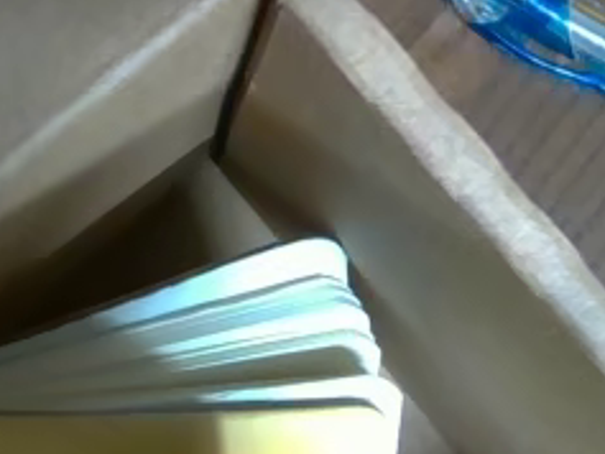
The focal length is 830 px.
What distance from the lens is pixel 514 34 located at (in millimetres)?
167

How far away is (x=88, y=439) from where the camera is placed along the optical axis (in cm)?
10.4

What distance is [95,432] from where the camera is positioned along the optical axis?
104 mm

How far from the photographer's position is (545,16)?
16.5cm

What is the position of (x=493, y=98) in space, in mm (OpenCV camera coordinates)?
(37, -26, 170)

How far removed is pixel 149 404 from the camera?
10.4cm

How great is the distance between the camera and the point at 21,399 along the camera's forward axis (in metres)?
0.104

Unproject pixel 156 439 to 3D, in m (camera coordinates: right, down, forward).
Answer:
(-0.019, 0.027, 0.104)

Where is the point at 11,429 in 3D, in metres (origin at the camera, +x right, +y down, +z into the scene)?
(-0.038, 0.026, 0.104)

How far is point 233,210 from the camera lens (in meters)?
0.158

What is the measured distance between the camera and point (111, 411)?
104 mm

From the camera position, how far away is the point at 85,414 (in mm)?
104

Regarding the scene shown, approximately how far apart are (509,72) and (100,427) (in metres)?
0.110
